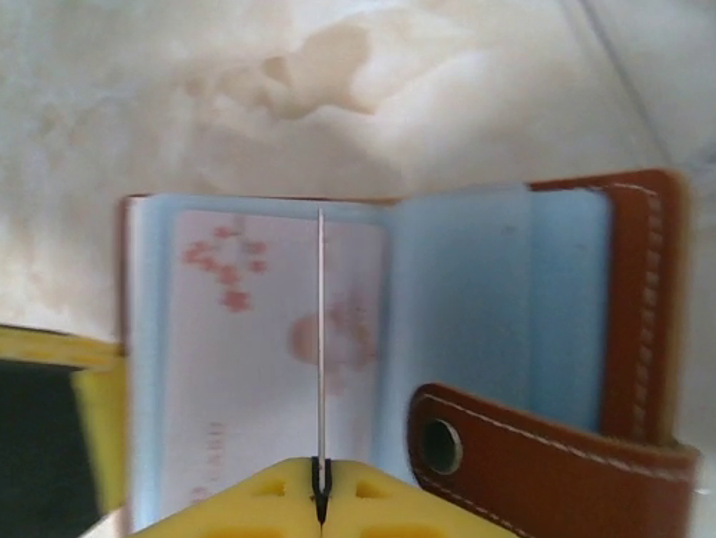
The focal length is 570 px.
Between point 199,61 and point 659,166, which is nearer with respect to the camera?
point 659,166

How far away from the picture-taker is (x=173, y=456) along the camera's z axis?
0.118m

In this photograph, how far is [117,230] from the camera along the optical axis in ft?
0.726

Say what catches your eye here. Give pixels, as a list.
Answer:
- whitish card (242,344)
- thin sheet (319,344)
- brown strap (551,466)

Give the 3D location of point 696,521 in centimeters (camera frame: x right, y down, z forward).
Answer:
(7.1, 5.3, 12.2)

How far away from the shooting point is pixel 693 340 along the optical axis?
0.400 feet

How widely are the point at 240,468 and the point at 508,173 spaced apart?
93mm

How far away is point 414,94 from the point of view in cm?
15.4

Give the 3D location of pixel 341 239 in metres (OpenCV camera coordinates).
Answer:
(-0.004, -0.006, 0.125)

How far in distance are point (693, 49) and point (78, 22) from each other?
0.748 ft

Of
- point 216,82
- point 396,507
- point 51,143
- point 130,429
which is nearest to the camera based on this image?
point 396,507

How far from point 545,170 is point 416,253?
43 mm

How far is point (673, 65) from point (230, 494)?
121mm

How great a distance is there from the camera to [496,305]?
11.0 centimetres

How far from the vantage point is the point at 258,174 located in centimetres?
18.3

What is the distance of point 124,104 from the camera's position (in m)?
0.218

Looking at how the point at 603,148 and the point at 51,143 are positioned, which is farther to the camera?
the point at 51,143

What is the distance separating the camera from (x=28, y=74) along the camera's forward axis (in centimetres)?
25.6
